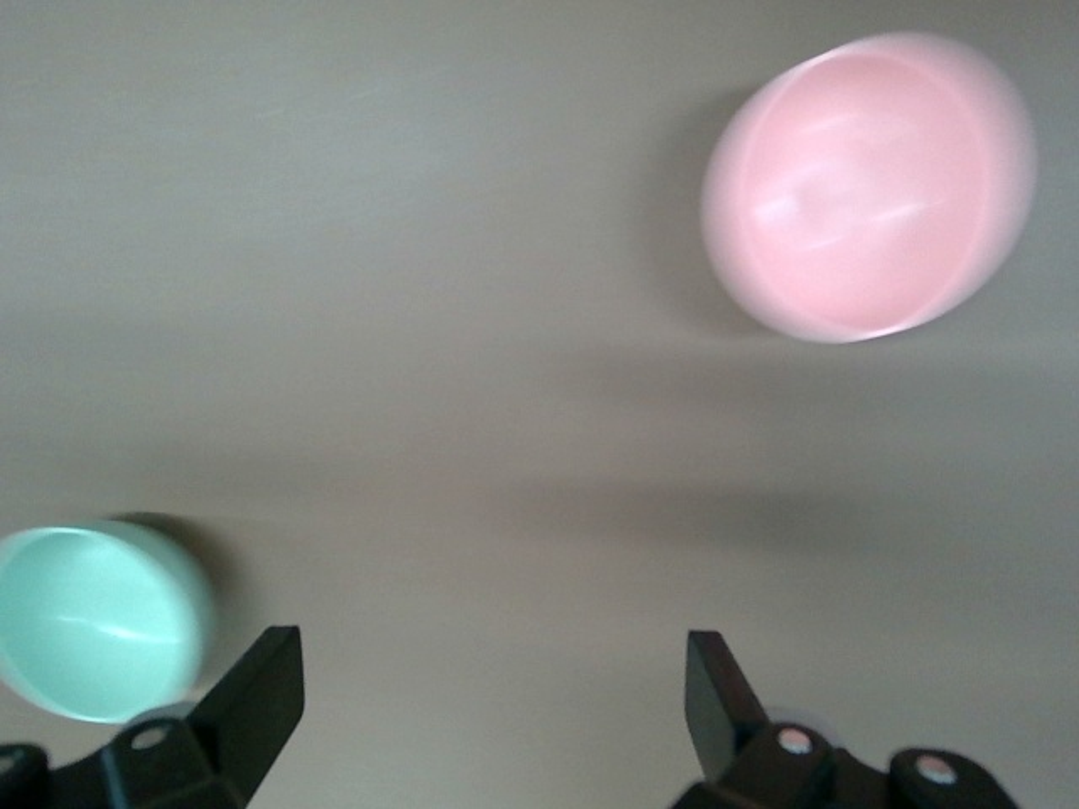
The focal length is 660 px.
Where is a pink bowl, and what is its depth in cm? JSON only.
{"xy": [869, 187], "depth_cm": 34.7}
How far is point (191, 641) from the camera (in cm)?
41.3
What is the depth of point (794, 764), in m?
0.098
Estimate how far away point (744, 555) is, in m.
0.411
